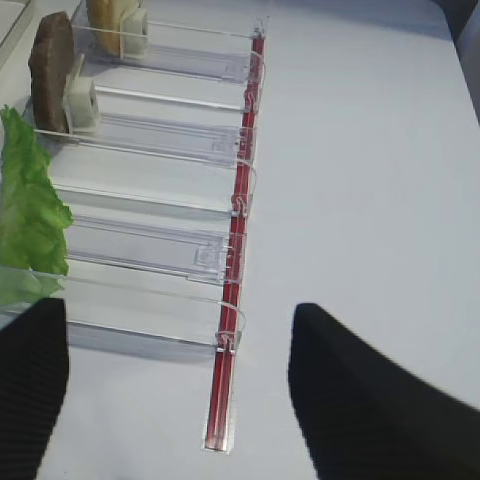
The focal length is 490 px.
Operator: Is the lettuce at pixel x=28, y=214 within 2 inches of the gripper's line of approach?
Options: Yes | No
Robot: No
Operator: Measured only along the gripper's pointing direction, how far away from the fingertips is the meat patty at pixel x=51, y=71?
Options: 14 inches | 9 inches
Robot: 9 inches
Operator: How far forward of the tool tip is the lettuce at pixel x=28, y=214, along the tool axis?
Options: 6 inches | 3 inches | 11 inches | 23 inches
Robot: 6 inches
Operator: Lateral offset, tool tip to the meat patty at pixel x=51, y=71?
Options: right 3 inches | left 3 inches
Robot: left 3 inches
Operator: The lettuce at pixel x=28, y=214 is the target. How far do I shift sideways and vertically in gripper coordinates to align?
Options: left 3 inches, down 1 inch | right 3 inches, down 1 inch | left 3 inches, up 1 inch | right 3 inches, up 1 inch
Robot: left 3 inches, down 1 inch
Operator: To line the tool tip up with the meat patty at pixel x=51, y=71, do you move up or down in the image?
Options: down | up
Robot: up
